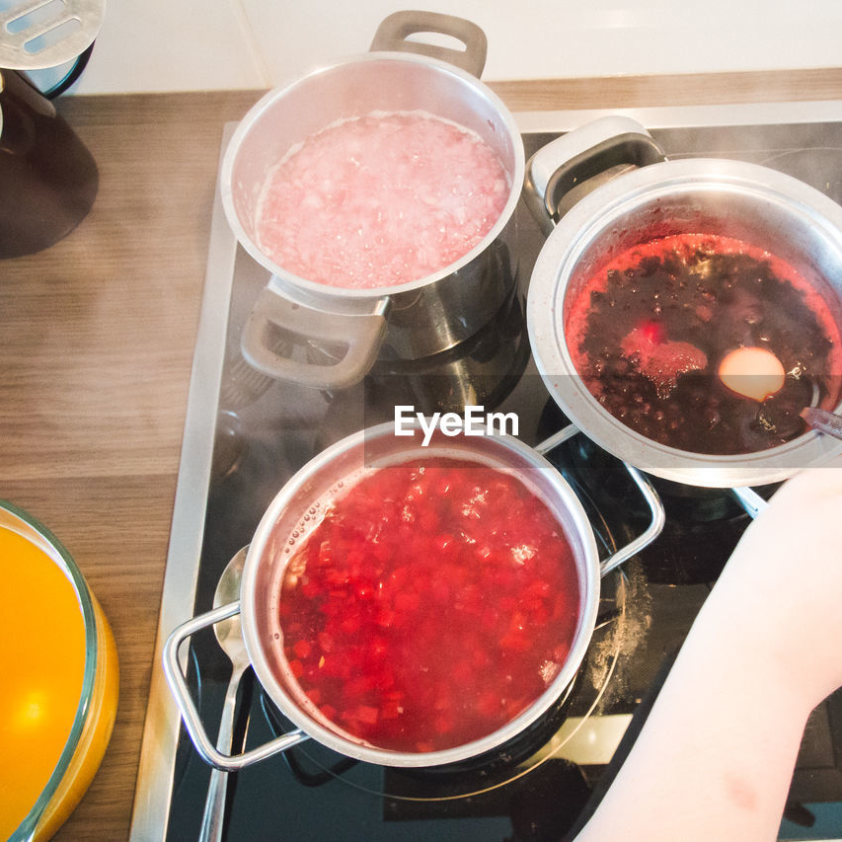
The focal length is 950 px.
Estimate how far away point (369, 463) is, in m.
0.530
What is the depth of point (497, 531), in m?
0.512
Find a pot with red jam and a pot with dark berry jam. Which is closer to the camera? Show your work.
Pot with red jam: at (417, 598), depth ≈ 49.6 cm
Pot with dark berry jam: at (712, 319), depth ≈ 56.9 cm
Comparison: 49.6 < 56.9
Closer to the camera: pot with red jam
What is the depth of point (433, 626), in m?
0.492
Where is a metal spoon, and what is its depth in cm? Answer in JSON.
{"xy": [839, 426], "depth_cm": 48.2}
